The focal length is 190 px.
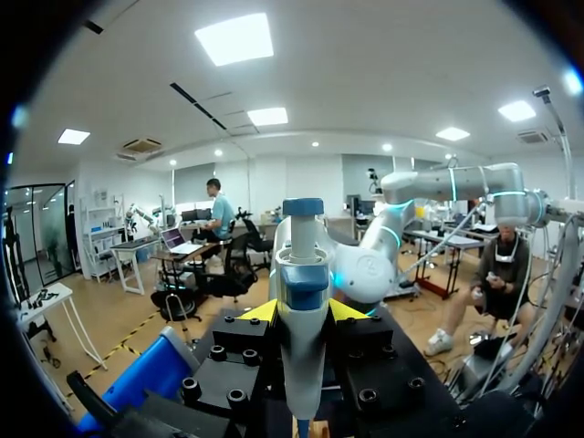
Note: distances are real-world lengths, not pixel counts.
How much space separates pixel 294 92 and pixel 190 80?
4.366 feet

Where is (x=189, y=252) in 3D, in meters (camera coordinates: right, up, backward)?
(-1.150, -0.249, -1.745)

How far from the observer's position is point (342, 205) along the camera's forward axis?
5.408m

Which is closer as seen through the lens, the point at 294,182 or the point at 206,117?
the point at 206,117

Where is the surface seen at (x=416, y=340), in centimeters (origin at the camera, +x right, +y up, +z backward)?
(102.0, -100.0, -128.0)

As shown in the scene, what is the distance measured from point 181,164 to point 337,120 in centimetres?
443.4

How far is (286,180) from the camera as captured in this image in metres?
5.249

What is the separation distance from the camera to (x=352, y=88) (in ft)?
6.350

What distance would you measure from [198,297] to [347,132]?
153.06 inches

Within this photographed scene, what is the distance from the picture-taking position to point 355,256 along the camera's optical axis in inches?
12.17

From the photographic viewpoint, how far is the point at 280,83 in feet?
6.012

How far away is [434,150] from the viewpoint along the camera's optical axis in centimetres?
401.4

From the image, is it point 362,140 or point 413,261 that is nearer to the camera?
point 413,261

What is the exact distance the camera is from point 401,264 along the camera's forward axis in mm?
3293

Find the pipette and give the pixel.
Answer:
(302, 273)

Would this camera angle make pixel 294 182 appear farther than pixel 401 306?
Yes

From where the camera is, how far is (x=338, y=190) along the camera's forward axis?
5349mm

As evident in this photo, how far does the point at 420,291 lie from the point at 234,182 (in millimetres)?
5162
